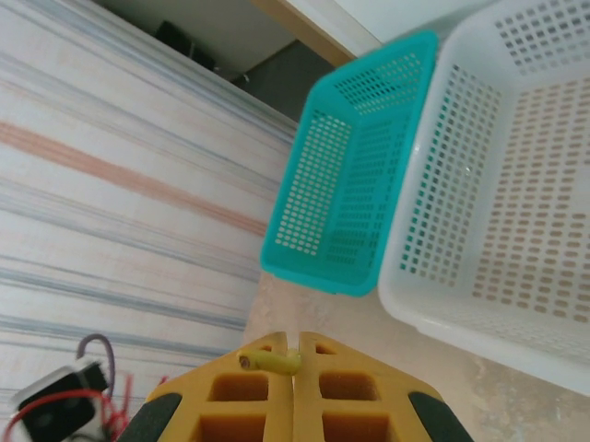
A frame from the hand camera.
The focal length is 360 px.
**Question:** What distance separates the spot at column 178, row 23 from the spot at column 70, row 28 (mm)?
**Answer:** 3093mm.

**Question:** Work out how far the spot at column 70, row 28 is from the camera's viewpoint. (in mm)
**Answer:** 628mm.

**Question:** Work out how far the spot at column 80, row 107 is from the camera's viewpoint. (in mm)
**Answer:** 646mm.

**Question:** How far away does the spot at column 540, row 15 sit from the point where this was shot (mm)?
**Answer:** 364mm.

**Question:** Say how much deeper the spot at column 178, row 23 sits than the spot at column 465, row 417. (in mm)
**Answer:** 2908mm.

**Question:** please estimate depth for the spot at column 167, row 264
(in mm)
**Answer:** 745mm.

**Question:** how far away is the spot at column 563, row 342 from the camera in this shot
(in mm)
**Answer:** 287mm.

